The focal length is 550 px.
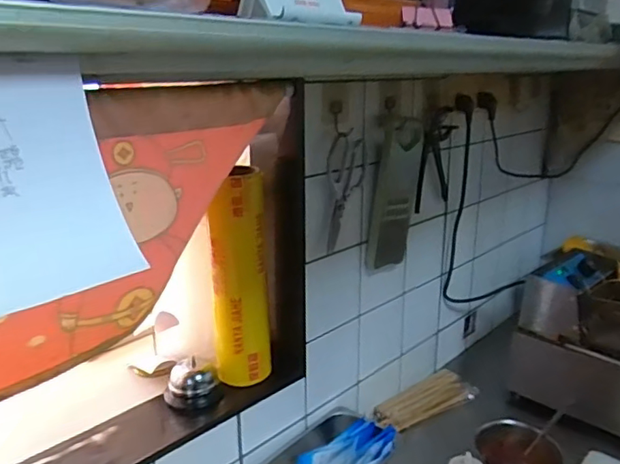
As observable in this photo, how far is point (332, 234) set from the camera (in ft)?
3.05

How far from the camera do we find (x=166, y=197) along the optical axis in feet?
2.39

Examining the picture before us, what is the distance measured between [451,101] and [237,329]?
0.65 meters

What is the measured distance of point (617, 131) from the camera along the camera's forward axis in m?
1.61

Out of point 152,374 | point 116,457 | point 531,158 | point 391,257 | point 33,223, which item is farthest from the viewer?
point 531,158

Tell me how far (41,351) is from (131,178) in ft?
0.75

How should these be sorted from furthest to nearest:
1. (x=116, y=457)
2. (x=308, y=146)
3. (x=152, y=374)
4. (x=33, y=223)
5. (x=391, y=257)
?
(x=391, y=257), (x=152, y=374), (x=308, y=146), (x=116, y=457), (x=33, y=223)

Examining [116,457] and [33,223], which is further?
[116,457]

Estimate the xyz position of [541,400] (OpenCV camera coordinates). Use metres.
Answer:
(0.500, 0.364, 1.163)

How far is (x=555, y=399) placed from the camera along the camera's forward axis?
3.738ft

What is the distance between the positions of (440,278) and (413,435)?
1.147ft

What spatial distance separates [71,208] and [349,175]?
0.70 meters

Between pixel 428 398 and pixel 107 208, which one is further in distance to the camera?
pixel 428 398

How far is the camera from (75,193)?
0.27 metres

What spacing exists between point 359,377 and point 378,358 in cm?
6.4

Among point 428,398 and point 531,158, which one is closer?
point 428,398

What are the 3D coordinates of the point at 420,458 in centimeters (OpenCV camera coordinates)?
(22.2, 45.5, 109.9)

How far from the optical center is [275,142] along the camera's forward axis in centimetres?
103.6

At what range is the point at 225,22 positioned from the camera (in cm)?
32.2

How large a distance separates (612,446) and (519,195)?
0.62 metres

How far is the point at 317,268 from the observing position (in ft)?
3.33

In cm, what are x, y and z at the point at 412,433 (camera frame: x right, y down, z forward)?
(21.1, 41.3, 112.0)

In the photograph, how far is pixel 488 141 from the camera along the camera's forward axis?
1.24 m
